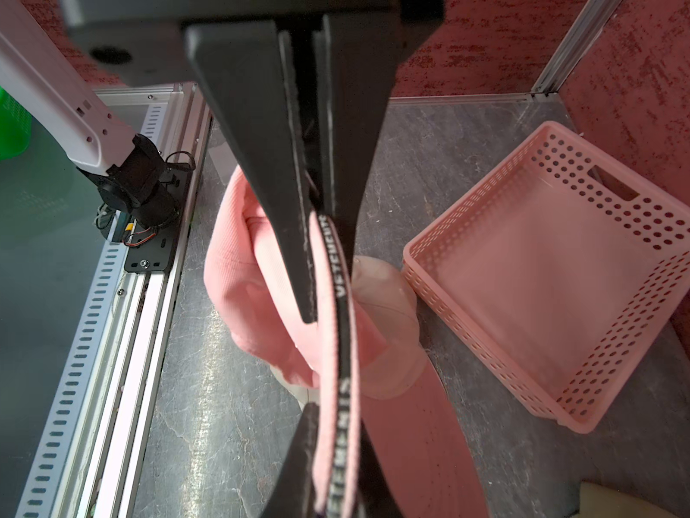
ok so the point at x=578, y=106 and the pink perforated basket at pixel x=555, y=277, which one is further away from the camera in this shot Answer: point at x=578, y=106
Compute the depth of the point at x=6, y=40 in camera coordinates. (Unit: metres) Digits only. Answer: 0.218
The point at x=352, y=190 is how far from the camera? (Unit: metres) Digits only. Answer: 0.083
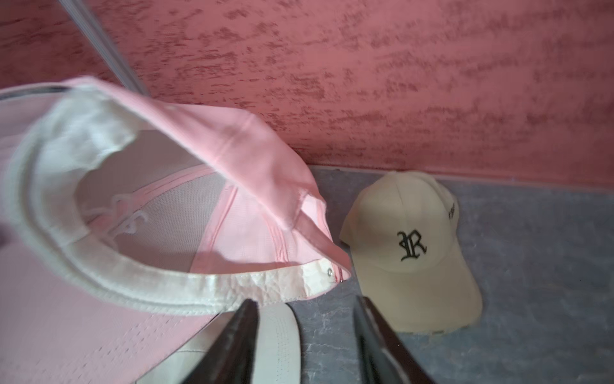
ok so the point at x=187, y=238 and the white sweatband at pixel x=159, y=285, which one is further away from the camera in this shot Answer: point at x=187, y=238
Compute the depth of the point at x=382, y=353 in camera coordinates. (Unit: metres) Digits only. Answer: 0.064
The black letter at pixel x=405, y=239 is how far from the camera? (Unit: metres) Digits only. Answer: 0.325
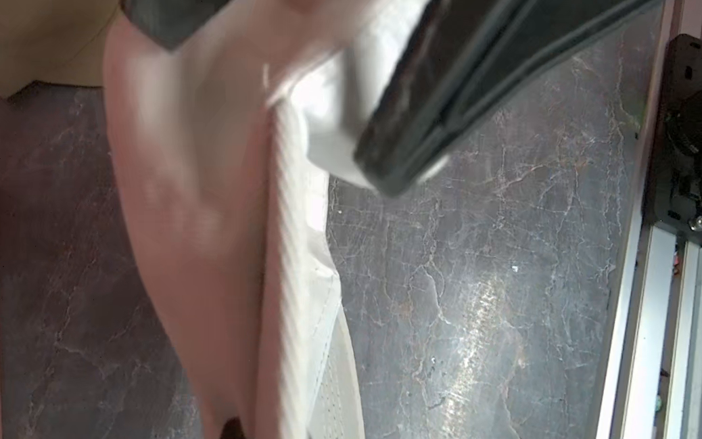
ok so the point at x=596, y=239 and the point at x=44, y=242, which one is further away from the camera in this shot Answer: point at x=596, y=239
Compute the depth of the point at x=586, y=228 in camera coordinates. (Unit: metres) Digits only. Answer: 0.436
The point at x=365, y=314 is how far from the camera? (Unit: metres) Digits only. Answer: 0.370
